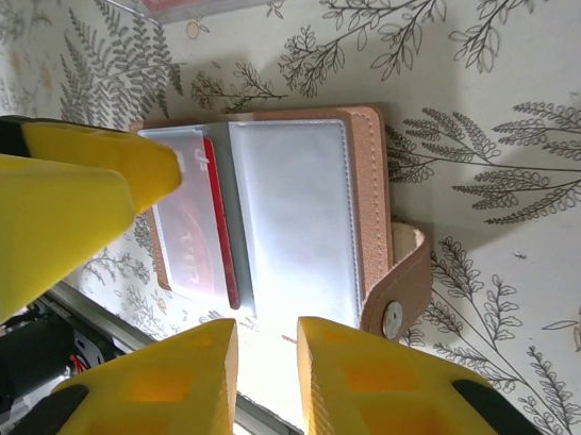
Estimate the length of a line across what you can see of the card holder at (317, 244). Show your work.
True span ≈ 9.4 cm
Edge pixels: (274, 112), (293, 332)
Apparent span = √((293 - 274)² + (332 - 112)²) = 221 px
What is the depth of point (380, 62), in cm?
13.7
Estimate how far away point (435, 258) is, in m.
0.141
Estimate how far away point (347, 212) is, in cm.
14.7
